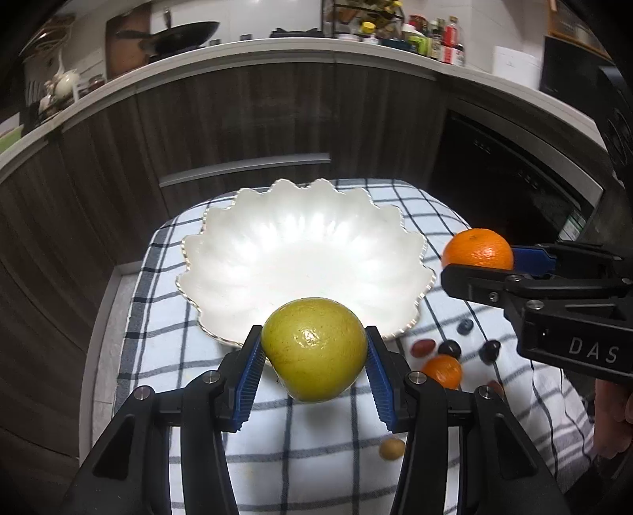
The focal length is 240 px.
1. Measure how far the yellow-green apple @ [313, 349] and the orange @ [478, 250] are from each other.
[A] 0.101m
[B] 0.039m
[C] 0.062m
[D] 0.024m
A
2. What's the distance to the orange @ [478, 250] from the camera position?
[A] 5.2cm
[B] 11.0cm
B
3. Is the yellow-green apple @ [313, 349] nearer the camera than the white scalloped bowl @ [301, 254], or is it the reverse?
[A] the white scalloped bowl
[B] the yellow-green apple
B
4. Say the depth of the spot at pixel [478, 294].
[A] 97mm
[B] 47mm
A
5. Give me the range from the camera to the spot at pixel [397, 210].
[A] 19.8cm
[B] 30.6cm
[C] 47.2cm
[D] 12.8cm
B
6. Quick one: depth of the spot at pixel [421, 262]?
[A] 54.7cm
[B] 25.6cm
B
